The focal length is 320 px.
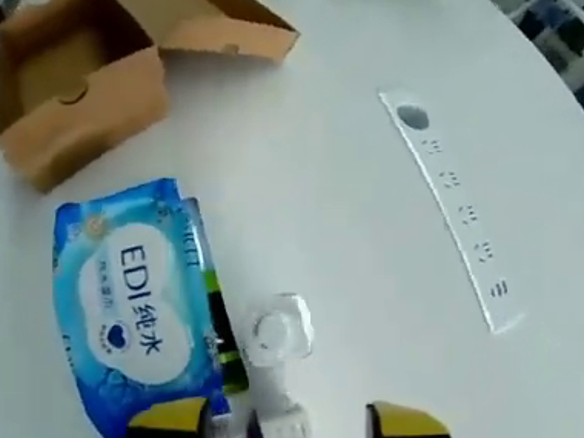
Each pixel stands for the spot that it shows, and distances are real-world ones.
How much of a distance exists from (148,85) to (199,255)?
0.162 m

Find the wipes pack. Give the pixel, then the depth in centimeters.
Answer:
[139, 306], 19.3 centimeters

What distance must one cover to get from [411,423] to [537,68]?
0.793 metres

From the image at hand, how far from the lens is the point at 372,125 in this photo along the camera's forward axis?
33.2cm

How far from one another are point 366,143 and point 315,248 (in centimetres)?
12.8

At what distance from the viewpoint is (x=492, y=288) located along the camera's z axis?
276 mm

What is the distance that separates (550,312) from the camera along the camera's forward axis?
277mm

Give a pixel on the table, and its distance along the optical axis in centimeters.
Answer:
(366, 211), 28.7 centimeters

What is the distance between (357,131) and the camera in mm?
325

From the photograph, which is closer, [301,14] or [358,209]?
[358,209]

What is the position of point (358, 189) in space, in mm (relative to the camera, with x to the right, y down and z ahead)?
(62, -27, 295)

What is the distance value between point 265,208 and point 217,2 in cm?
31.4

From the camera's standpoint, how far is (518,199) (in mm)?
331

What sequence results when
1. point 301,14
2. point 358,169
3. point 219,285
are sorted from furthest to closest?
1. point 301,14
2. point 358,169
3. point 219,285

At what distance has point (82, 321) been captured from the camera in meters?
0.183

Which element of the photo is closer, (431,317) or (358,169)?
(431,317)

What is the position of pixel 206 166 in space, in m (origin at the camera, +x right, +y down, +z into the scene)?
(-0.076, -0.048, 0.283)

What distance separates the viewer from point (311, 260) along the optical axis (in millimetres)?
261

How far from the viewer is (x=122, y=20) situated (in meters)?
0.271
